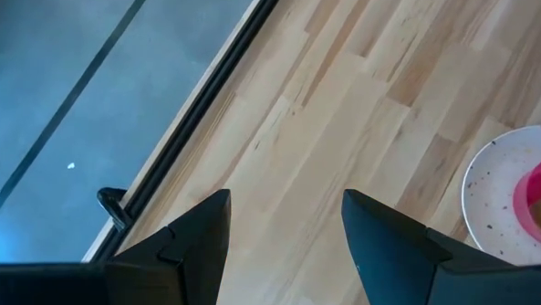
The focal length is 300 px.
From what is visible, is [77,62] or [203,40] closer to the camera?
[203,40]

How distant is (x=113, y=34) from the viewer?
1800 mm

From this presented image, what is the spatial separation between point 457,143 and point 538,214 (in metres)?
0.12

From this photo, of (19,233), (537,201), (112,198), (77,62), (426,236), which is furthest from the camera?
(77,62)

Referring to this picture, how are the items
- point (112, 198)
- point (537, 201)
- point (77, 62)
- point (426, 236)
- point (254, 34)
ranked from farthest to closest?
point (77, 62)
point (254, 34)
point (112, 198)
point (537, 201)
point (426, 236)

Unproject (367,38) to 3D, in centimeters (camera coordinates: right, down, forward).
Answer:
(15.3, -18.0, 47.0)

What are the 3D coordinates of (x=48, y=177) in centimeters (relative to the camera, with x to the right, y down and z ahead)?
(-123.6, 14.0, 161.0)

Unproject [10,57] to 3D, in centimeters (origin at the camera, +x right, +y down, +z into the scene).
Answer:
(-173.4, -63.0, 192.4)

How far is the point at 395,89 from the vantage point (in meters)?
0.44

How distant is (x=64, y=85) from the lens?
176.6cm

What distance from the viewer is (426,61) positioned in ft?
1.45

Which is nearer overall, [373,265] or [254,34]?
[373,265]

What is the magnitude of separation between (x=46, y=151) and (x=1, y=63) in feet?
2.70

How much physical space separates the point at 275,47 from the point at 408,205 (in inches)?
12.71

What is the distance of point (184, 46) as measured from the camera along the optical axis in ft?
5.46

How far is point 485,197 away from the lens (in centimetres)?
37.9

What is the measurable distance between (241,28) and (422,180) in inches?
14.67

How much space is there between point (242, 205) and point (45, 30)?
7.428ft

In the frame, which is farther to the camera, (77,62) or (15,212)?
(77,62)

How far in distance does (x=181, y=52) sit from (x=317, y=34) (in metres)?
1.36

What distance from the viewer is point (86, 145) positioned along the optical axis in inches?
63.60

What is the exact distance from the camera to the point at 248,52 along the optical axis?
50.7 cm

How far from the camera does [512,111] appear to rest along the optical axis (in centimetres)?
39.9
